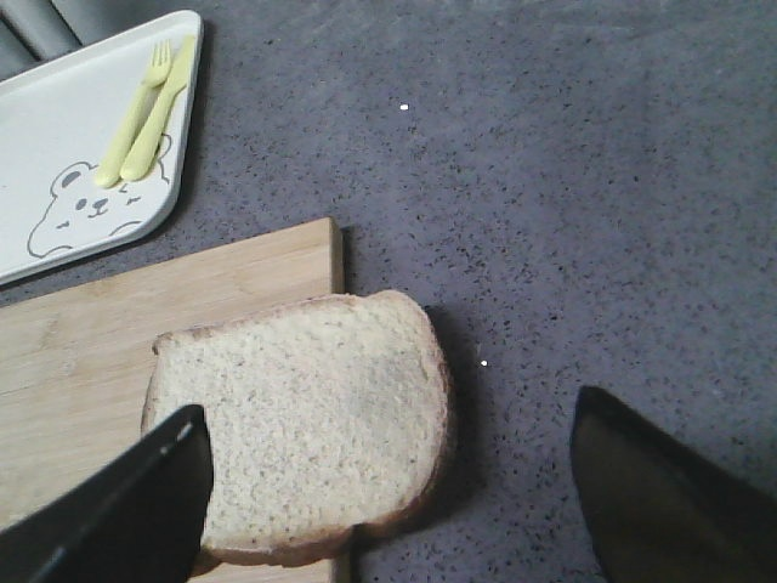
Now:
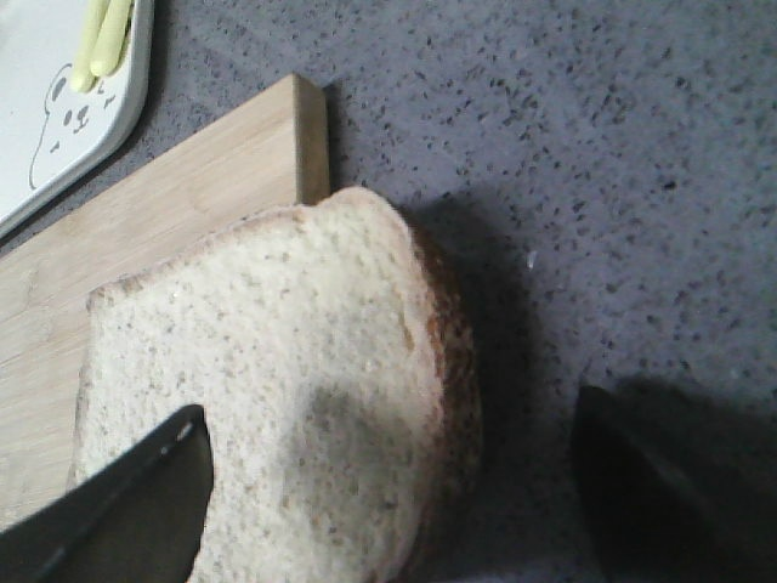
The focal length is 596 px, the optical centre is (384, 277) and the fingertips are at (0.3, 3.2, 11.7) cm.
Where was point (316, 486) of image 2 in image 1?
[363, 453]
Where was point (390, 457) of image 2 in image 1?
[414, 435]
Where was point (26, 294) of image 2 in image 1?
[41, 338]
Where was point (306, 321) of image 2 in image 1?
[356, 362]
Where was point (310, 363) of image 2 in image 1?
[358, 385]
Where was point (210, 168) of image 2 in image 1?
[256, 265]
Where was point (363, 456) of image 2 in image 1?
[396, 436]
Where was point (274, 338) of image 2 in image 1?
[332, 371]
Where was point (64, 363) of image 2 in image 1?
[93, 393]
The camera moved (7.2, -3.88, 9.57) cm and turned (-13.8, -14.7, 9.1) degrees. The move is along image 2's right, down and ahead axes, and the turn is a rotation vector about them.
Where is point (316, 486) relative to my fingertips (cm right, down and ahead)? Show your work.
In image 1: (363, 453)
Lens distortion: small
Corrected for the turn = (363, 453) rotated by (13.8, 14.7, -9.1) degrees = (533, 296)
Parallax in x = 533 - 316 = 217 px
Pixels from centre = 533 - 384 = 149 px
Depth = (focal length * move right - pixels from centre * move ahead) / parallax = (596 * 7.2 - 149 * 9.57) / 217 = (4291.2 - 1425.93) / 217 = 2865.27 / 217 = 13.2 cm
Right of the camera = (x - centre x) * depth / focal length = (316 - 384) * 13.2 / 596 = -1.5 cm
Down from the camera = (y - centre y) * depth / focal length = (486 - 277) * 13.2 / 596 = 4.6 cm
From the fingertips = (right, down, depth) - fingertips = (-1.5, 4.6, 13.2) - (0.3, 3.2, 11.7) = (-1.8, 1.4, 1.5) cm
If I closed now, would that point be between the fingertips? maybe
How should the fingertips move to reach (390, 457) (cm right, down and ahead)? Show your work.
In image 1: (414, 435)
Lens distortion: small
Corrected for the turn = (414, 435) rotated by (13.8, 14.7, -9.1) degrees = (583, 273)
Parallax in x = 583 - 390 = 193 px
Pixels from centre = 583 - 384 = 199 px
Depth = (focal length * move right - pixels from centre * move ahead) / parallax = (596 * 7.2 - 199 * 9.57) / 193 = (4291.2 - 1904.43) / 193 = 2386.77 / 193 = 12.4 cm
Right of the camera = (x - centre x) * depth / focal length = (390 - 384) * 12.4 / 596 = 0.1 cm
Down from the camera = (y - centre y) * depth / focal length = (457 - 277) * 12.4 / 596 = 3.7 cm
From the fingertips = (right, down, depth) - fingertips = (0.1, 3.7, 12.4) - (0.3, 3.2, 11.7) = (-0.2, 0.5, 0.7) cm
If I closed now, would that point be between the fingertips? maybe
